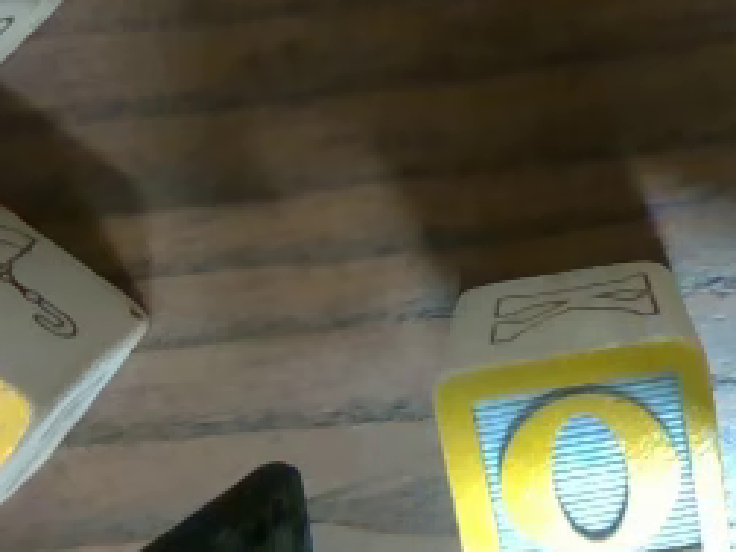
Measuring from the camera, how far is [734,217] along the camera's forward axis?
122 millimetres

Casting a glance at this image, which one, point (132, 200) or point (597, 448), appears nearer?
point (597, 448)

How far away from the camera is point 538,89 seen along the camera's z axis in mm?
123

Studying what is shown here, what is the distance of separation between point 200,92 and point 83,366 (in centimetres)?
3.7

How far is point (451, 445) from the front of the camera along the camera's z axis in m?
0.106

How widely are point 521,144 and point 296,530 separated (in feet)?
0.181

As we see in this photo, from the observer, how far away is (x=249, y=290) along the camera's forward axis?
0.452ft

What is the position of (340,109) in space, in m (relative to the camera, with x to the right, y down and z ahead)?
(-0.003, -0.022, 0.128)

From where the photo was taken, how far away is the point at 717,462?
10.1cm

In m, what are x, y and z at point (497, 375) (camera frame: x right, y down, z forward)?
(0.014, 0.011, 0.103)

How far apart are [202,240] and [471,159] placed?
0.038 meters

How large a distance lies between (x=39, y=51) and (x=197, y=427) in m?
0.055

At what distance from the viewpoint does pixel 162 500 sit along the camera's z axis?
14.9 centimetres

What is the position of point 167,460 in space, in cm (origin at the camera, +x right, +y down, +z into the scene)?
(-2.7, 2.5, 14.7)

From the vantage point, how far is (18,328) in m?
0.121

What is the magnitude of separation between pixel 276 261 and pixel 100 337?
0.023m

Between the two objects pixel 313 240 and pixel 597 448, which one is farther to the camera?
pixel 313 240

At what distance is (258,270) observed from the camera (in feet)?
0.448

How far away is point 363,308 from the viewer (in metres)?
0.135

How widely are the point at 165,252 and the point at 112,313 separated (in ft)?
0.034

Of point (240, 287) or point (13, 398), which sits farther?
point (240, 287)
